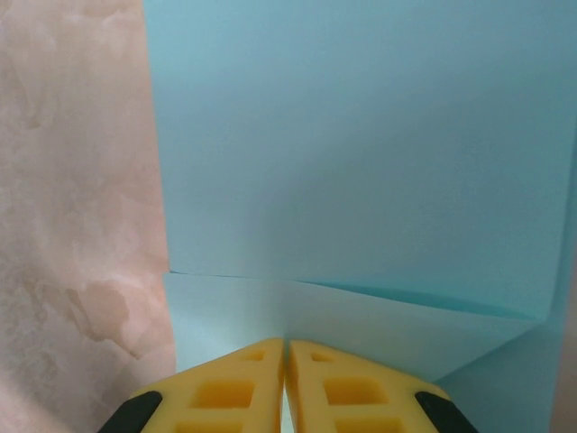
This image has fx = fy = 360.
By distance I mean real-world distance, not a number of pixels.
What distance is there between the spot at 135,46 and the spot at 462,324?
Around 11.1 cm, point to point.
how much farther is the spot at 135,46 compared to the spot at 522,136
Depth difference is 4.0 cm.
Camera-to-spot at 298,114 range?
8.1 cm from the camera.
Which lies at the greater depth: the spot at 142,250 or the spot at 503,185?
The spot at 142,250 is the more distant one.
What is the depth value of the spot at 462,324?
Estimated at 7.1 cm.
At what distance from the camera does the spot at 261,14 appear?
Roughly 8.1 cm.
